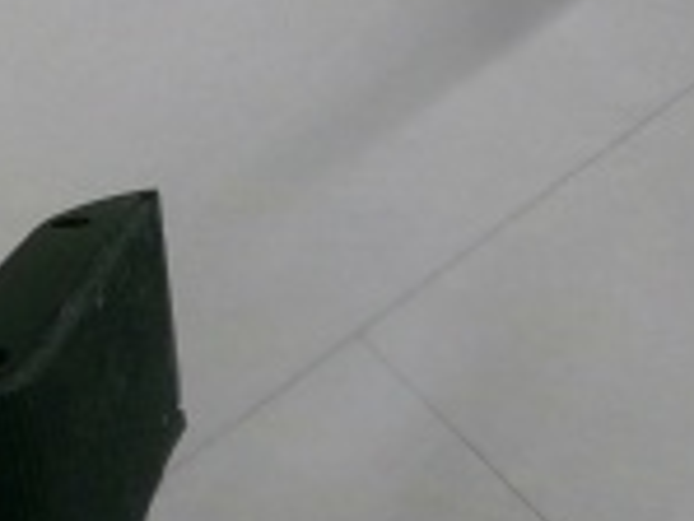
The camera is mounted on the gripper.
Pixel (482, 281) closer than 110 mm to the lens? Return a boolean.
false
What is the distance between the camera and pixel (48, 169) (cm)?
19.1 cm, roughly.
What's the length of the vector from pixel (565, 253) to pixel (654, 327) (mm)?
About 21 mm apart.
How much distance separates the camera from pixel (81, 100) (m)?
It's about 0.201 m away.
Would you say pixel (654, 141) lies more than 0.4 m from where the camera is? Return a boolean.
false
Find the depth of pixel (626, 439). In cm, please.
Estimated at 16.0 cm.
